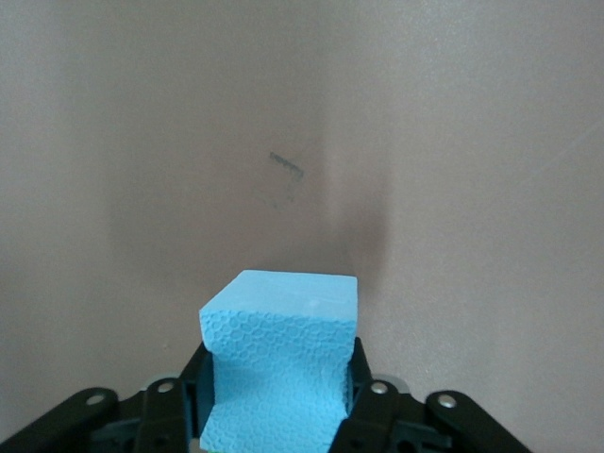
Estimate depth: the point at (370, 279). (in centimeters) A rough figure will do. approx. 19 cm
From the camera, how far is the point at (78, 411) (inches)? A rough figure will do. approx. 4 in
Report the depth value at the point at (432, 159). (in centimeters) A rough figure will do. approx. 18 cm
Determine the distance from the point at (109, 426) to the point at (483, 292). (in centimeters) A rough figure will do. approx. 17 cm
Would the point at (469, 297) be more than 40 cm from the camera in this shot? no
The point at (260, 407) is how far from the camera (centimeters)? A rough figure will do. approx. 13 cm
